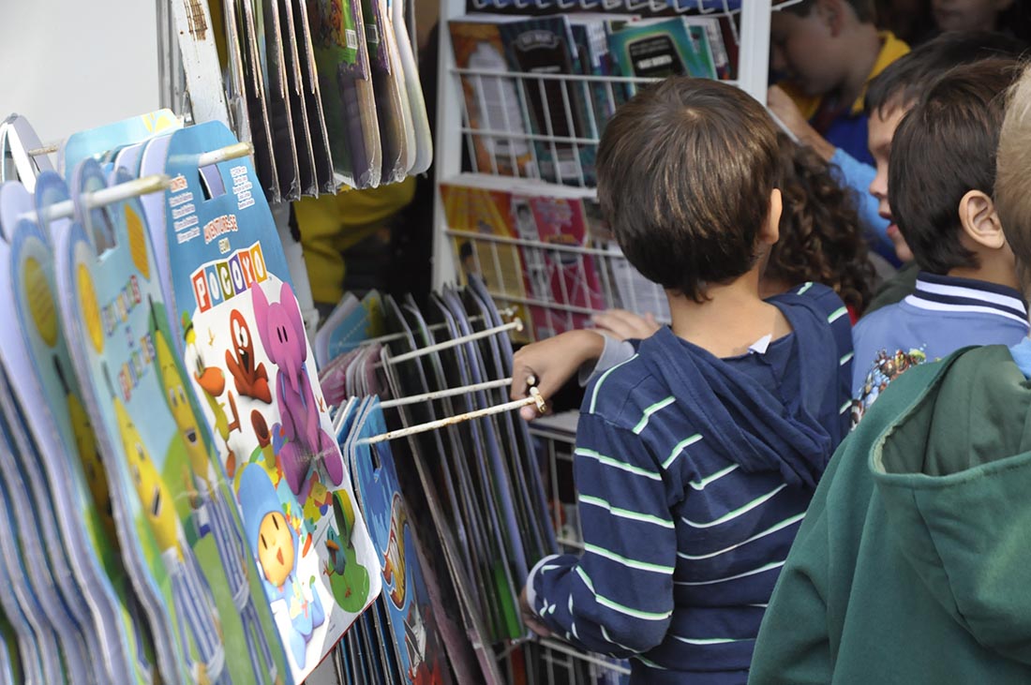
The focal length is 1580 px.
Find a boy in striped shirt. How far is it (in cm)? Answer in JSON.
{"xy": [694, 398], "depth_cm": 130.3}
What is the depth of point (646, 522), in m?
1.316
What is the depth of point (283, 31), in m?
1.260
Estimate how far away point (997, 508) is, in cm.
93.6
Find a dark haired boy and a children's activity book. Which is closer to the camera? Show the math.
Dark haired boy: pixel (946, 235), depth ≈ 141.8 cm
Children's activity book: pixel (263, 395), depth ≈ 110.4 cm
Comparison: 110.4 < 141.8
Closer: children's activity book
